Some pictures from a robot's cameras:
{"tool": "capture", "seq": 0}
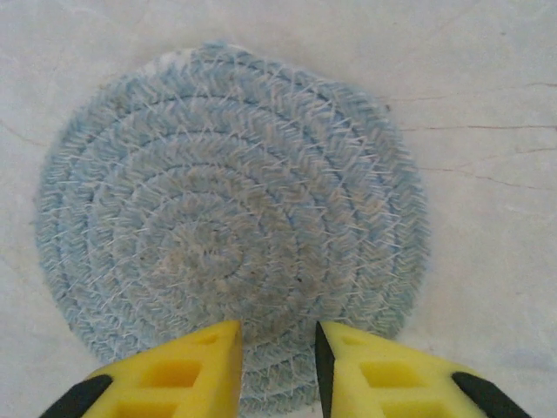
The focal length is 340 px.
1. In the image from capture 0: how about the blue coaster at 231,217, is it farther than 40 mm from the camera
Yes
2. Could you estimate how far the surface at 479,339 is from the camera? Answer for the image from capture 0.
91 mm
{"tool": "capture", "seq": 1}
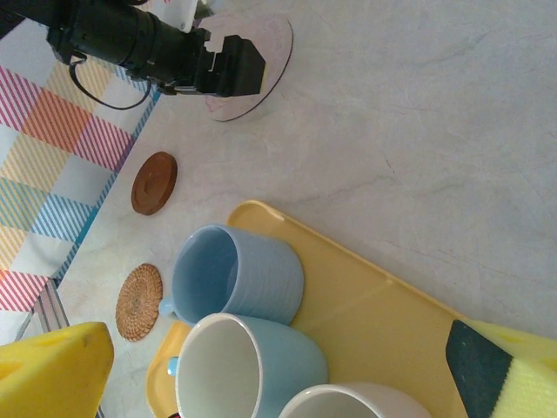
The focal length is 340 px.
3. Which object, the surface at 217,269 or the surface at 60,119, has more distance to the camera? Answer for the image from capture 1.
The surface at 60,119
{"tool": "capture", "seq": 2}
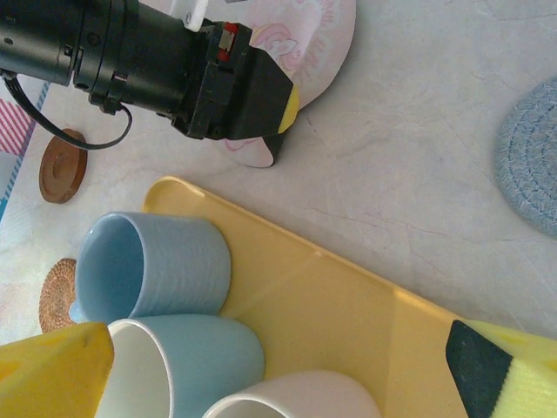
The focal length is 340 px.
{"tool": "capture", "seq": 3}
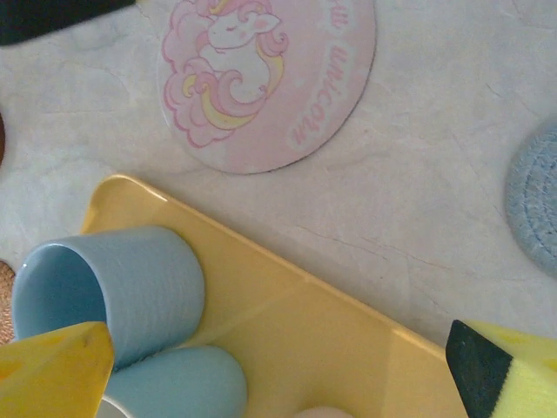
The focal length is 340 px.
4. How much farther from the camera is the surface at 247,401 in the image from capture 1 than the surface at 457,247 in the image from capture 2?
58 mm
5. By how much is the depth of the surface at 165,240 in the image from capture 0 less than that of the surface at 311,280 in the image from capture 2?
164 mm
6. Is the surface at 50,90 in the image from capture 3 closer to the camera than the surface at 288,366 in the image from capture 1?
No
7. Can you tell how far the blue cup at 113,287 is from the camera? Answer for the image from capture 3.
194 mm
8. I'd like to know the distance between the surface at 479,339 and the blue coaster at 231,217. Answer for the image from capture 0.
74 mm
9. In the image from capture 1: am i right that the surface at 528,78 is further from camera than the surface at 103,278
No
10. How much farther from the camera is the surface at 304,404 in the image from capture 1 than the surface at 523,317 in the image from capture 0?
105 mm
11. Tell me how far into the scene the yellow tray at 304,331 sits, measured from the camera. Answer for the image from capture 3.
232 mm
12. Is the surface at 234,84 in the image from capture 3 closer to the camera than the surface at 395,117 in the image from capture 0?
No
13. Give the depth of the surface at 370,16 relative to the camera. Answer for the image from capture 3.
222 mm
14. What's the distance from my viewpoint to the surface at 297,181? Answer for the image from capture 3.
240 mm
